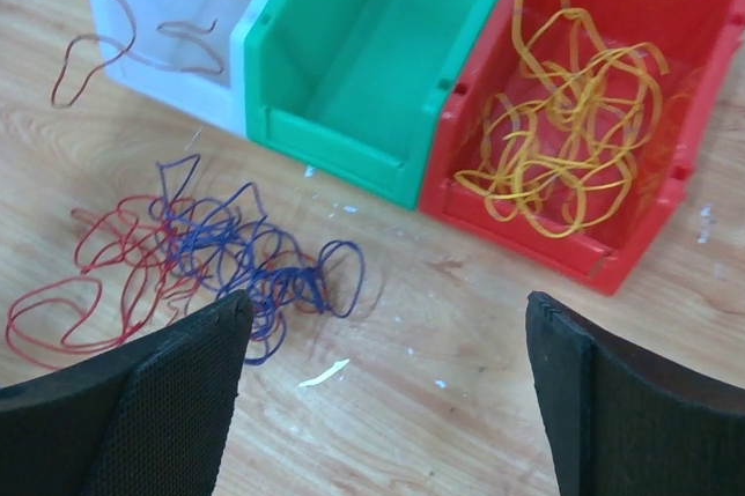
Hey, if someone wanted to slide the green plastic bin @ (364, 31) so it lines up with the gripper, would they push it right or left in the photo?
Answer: right
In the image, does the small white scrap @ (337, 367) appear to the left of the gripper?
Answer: yes
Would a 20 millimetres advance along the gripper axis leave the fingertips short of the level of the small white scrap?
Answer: yes
